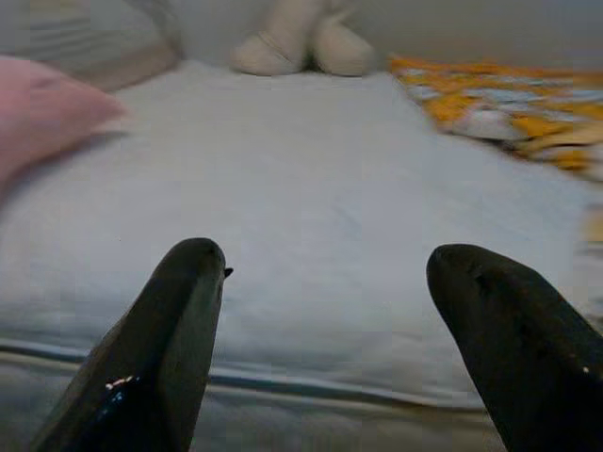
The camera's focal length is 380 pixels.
pixel (58,103) depth value - 22 inches.
pixel (352,338) z distance from camera - 13 inches.
Euclidean pixel (431,87)–pixel (58,103) - 36 inches.
